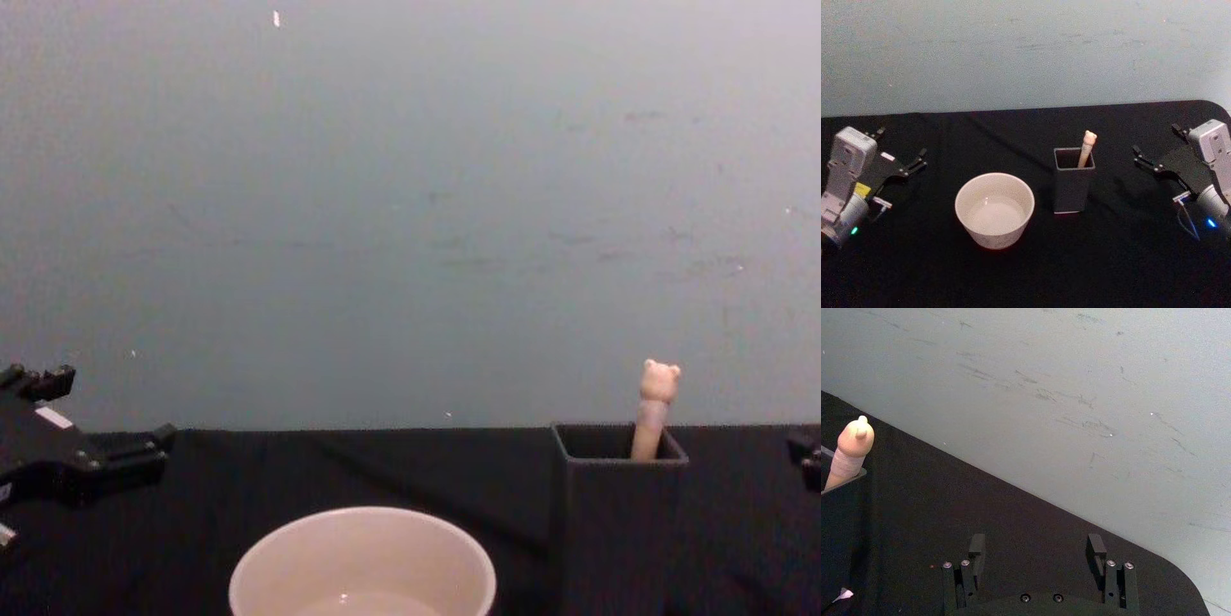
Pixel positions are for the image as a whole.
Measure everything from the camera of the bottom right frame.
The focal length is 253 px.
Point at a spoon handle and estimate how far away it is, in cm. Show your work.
Location: (853, 445)
Edge pixels: (833, 487), (867, 417)
Apparent span = sqrt((867 - 833)^2 + (487 - 417)^2) = 78 px
Physical span: about 4.8 cm
Depth = focal length * physical span / apparent span = 253 * 4.8 / 78 = 15.6 cm
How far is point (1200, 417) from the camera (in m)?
0.343
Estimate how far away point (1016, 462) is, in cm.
44.7
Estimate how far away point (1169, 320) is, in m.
0.313
